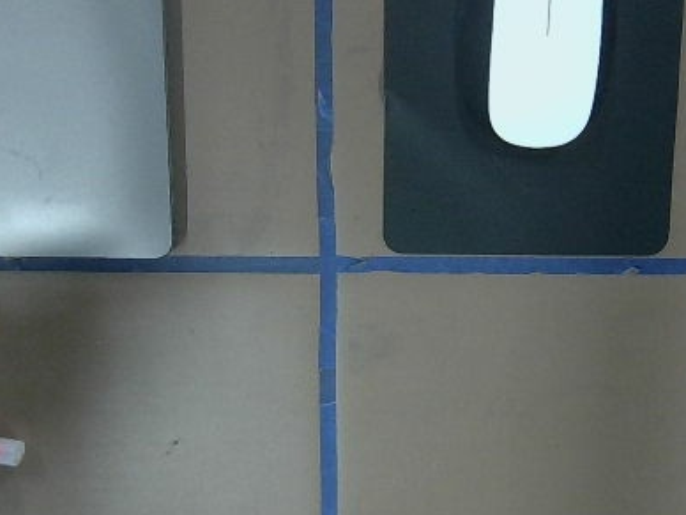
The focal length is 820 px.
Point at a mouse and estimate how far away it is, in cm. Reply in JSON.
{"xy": [547, 16], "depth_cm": 43.7}
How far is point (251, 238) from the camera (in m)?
0.479
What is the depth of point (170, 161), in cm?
46.6
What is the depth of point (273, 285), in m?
0.485
